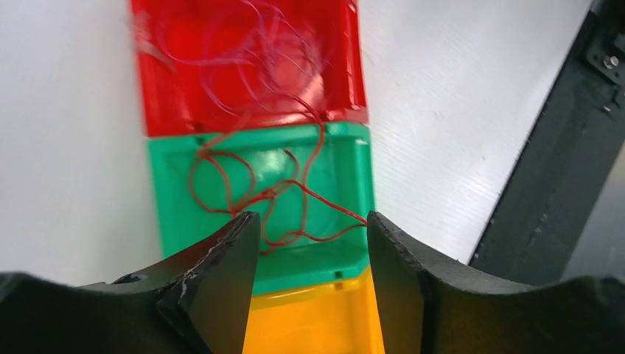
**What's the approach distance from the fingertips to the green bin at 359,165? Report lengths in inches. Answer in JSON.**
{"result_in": 4.3}

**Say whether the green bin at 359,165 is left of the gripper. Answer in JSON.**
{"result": false}

